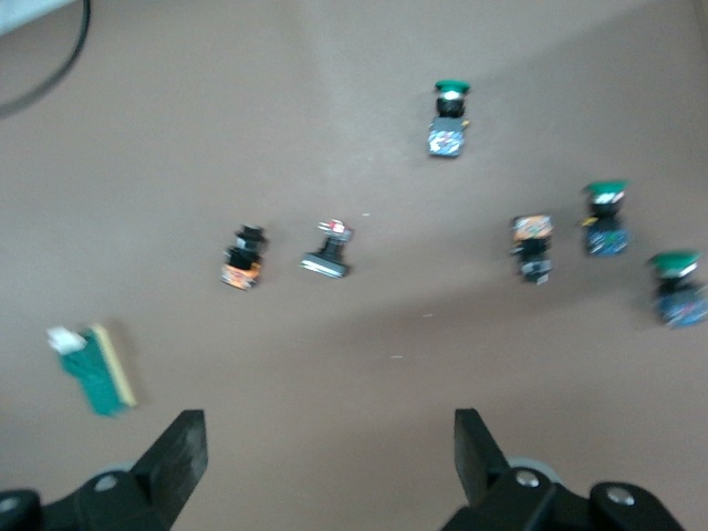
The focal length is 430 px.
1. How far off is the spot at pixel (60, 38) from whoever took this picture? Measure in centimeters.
Roughly 53.1 cm.
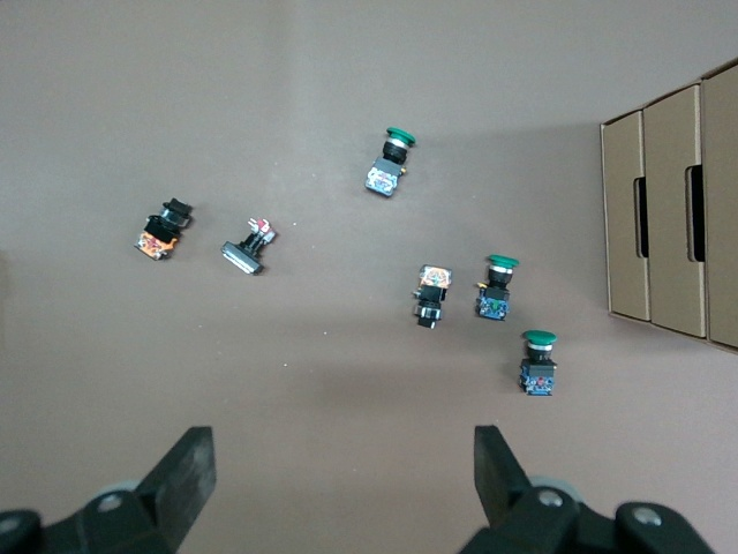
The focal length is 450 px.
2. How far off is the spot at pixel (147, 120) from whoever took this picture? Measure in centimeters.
Roughly 55.5 cm.
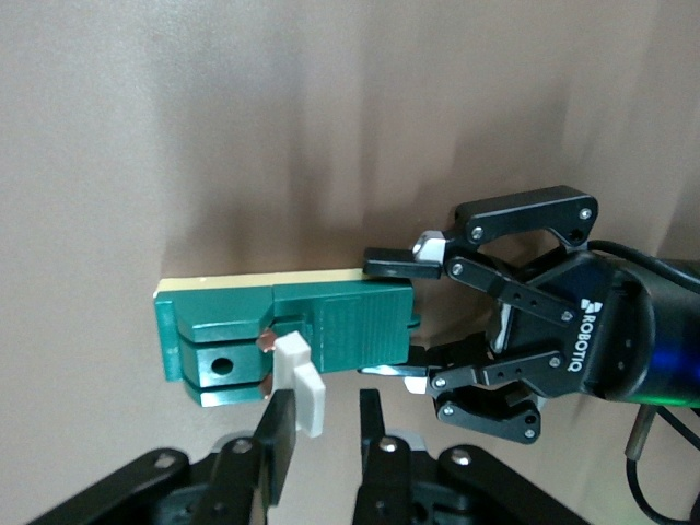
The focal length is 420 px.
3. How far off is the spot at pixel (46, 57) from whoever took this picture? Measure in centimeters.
Roughly 16.2 cm.
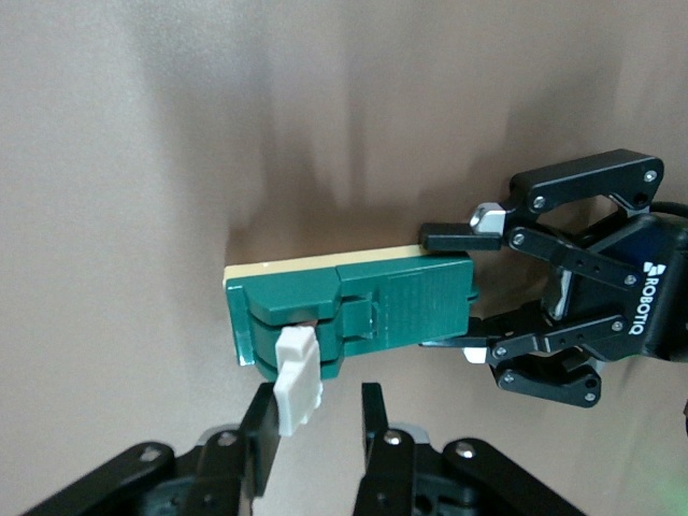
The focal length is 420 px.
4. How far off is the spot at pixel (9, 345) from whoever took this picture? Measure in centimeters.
Roughly 19.7 cm.
